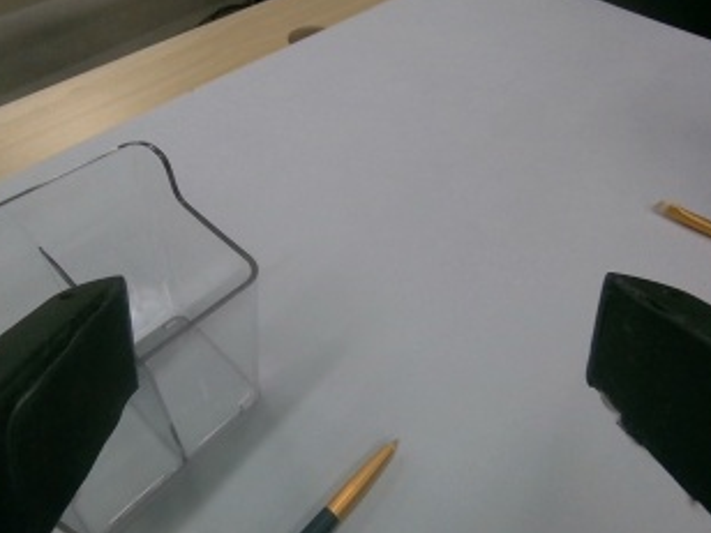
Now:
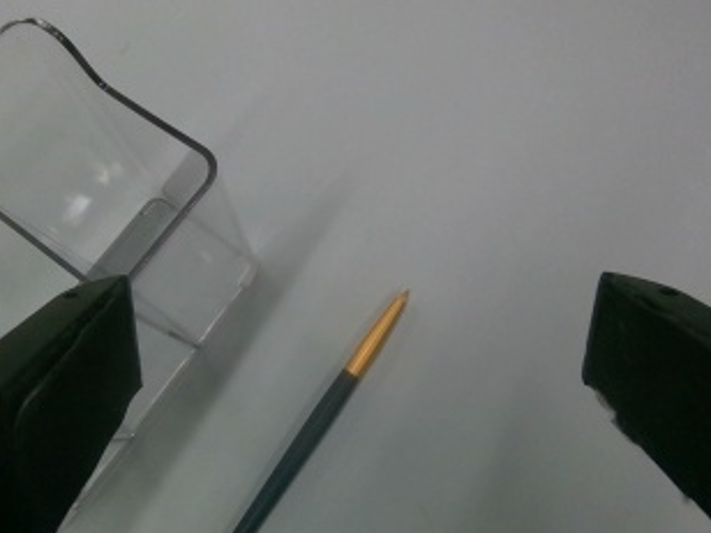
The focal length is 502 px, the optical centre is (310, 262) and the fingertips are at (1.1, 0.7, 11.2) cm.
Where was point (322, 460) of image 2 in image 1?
out of view
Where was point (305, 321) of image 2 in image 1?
[295, 451]
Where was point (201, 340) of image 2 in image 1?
[191, 452]
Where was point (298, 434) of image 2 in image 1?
out of view
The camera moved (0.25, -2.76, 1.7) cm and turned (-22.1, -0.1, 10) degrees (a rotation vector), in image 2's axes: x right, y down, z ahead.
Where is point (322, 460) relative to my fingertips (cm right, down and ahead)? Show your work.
Match in image 1: out of view, so can't triangulate
Estimated depth ≈ 18.4 cm
Right of the camera = (x - centre x) · depth / focal length = (322 - 310) · 18.4 / 502 = 0.4 cm
Down from the camera = (y - centre y) · depth / focal length = (460 - 262) · 18.4 / 502 = 7.3 cm
From the fingertips = (right, down, depth) - fingertips = (0.4, 7.3, 18.4) - (1.1, 0.7, 11.2) = (-0.7, 6.6, 7.2) cm
Between the fingers? no
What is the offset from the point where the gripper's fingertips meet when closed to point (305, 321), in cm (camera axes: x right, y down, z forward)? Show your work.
Match in image 1: (295, 451)
Lens distortion: small
With the camera's turn undone = (295, 451) rotated by (22.1, 0.1, -10) degrees = (311, 250)
Shift in y = 250 - 321 = -71 px
Pixels from centre = 250 - 262 = -12 px
Depth = (focal length · move down - pixels from centre · move ahead) / shift = (502 · (-2.76) - (-12) · 1.7) / (-71) = (-1385.52 - (-20.4)) / (-71) = -1365.12 / (-71) = 19.2 cm
Right of the camera = (x - centre x) · depth / focal length = (305 - 310) · 19.2 / 502 = -0.2 cm
Down from the camera = (y - centre y) · depth / focal length = (321 - 262) · 19.2 / 502 = 2.3 cm
From the fingertips = (right, down, depth) - fingertips = (-0.2, 2.3, 19.2) - (1.1, 0.7, 11.2) = (-1.3, 1.6, 8.0) cm
Between the fingers? no
